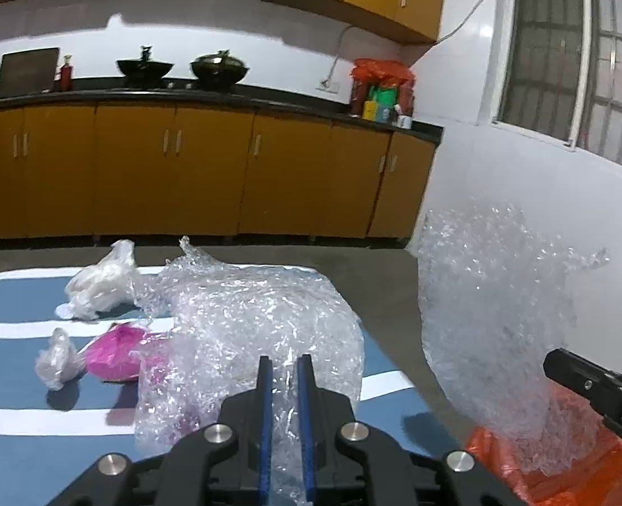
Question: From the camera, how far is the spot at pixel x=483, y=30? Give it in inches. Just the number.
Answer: 62

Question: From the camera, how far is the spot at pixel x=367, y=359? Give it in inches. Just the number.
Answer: 15

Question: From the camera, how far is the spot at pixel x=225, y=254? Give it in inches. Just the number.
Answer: 66

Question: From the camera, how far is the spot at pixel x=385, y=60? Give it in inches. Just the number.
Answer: 87

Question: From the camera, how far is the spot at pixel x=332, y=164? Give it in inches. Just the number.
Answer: 72

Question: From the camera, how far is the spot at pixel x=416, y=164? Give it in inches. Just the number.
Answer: 80

